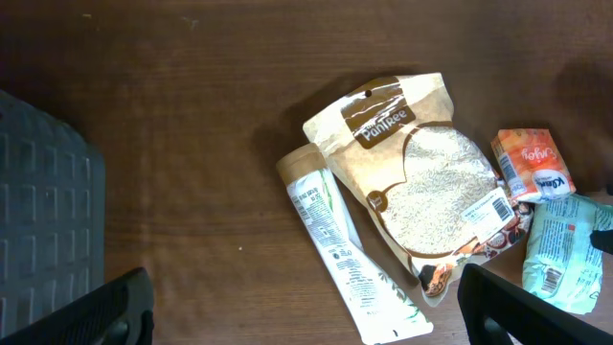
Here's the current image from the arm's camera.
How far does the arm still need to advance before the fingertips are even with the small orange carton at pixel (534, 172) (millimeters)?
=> 207 mm.
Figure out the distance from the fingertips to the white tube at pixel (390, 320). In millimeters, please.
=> 247 mm.
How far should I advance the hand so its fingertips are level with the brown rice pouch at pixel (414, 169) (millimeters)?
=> 228 mm.
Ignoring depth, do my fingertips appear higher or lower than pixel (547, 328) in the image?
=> Higher.
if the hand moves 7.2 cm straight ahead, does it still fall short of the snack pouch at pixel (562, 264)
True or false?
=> True.
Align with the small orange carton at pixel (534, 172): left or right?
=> Right.
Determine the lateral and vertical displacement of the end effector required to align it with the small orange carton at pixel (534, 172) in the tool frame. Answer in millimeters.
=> 228 mm to the right and 61 mm down.
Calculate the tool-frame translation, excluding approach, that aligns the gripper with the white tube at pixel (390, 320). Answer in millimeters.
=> 82 mm to the right and 188 mm down.
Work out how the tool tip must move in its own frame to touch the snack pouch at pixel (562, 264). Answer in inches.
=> 10.0 in to the right, 5.6 in down and 6.5 in forward.
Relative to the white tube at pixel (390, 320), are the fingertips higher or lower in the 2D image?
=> Higher.
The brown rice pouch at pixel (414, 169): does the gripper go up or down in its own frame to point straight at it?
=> Down.
